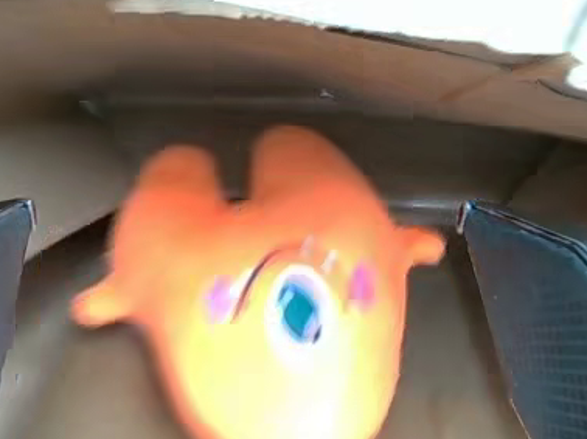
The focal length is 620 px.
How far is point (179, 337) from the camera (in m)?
0.17
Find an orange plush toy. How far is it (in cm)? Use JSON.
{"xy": [264, 300], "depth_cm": 16.7}
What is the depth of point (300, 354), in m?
0.16
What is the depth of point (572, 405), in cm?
7.1
